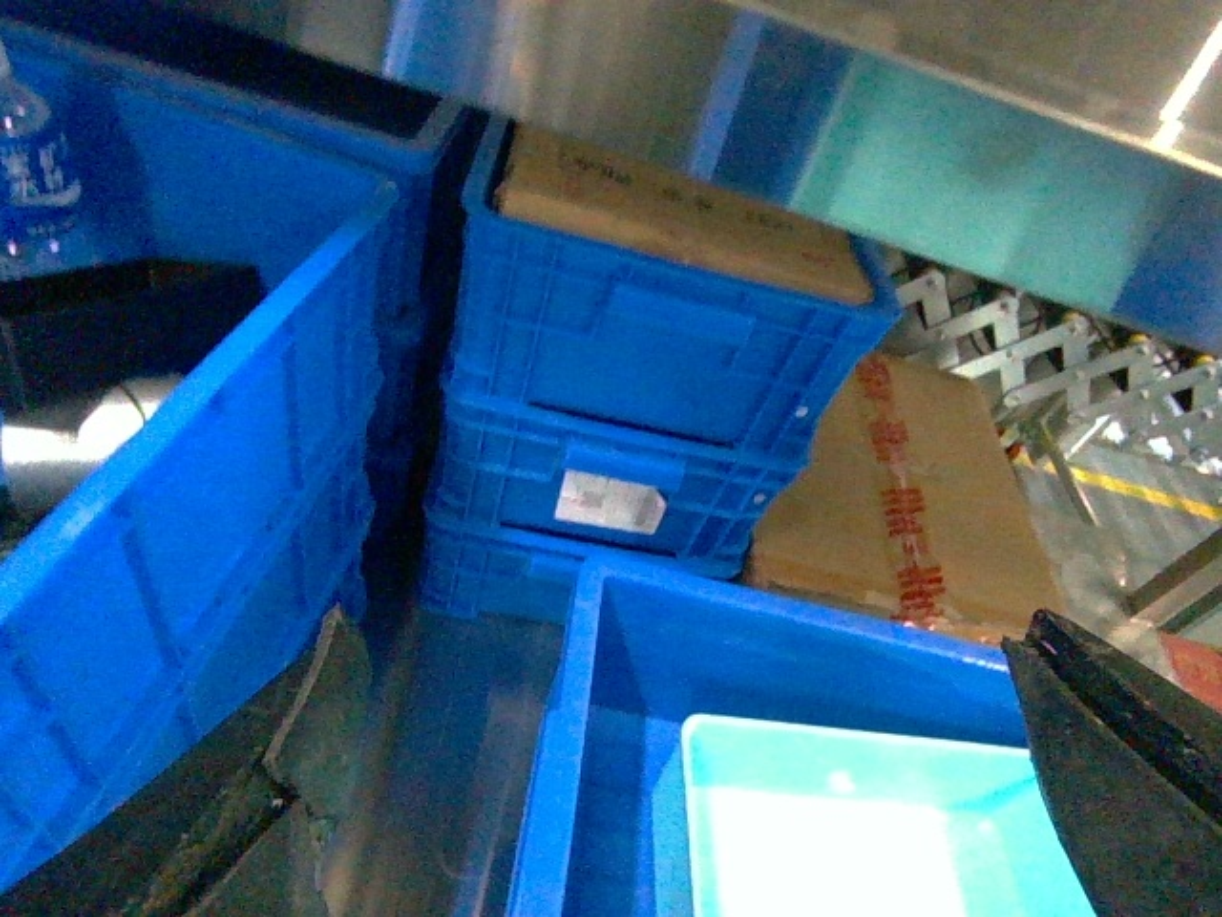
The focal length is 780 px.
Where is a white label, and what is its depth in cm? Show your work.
Pixel: (600, 501)
Edge pixels: (560, 494), (663, 512)
Span in the image = sqrt((663 - 560)^2 + (512 - 494)^2) = 105 px
Real span: about 9.4 cm
Depth = focal length * real span / span in the image = 780 * 9.4 / 105 = 69.8 cm
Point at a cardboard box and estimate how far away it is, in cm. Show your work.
Pixel: (569, 186)
Edge pixels: (506, 168), (856, 262)
Span in the image = sqrt((856 - 506)^2 + (262 - 168)^2) = 362 px
Real span: about 27.6 cm
Depth = focal length * real span / span in the image = 780 * 27.6 / 362 = 59.5 cm
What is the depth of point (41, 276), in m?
0.460
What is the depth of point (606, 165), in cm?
59.3
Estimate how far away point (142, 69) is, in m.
0.503
